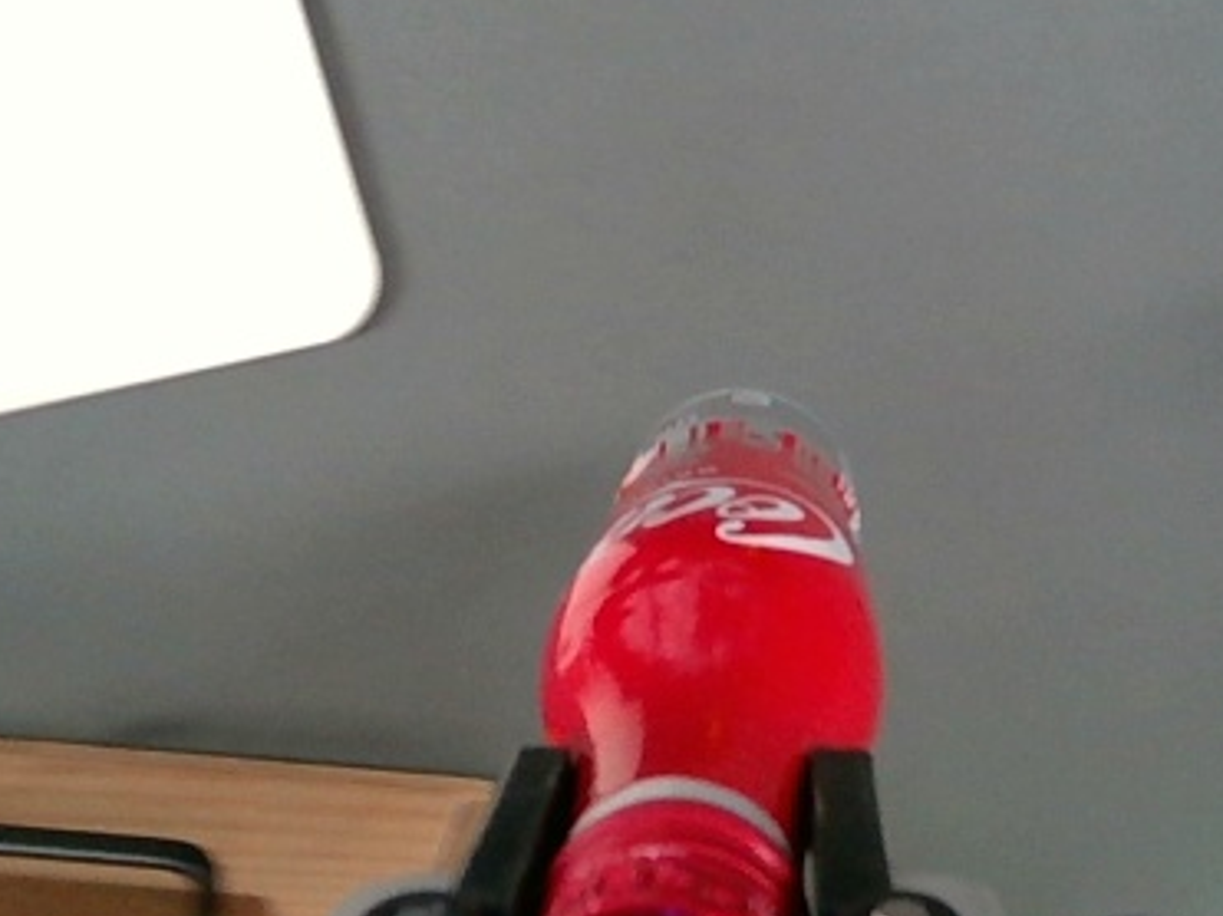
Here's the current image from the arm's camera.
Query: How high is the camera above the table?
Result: The camera is at 57.4 cm.
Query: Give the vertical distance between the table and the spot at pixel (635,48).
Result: It's 0.0 cm up.
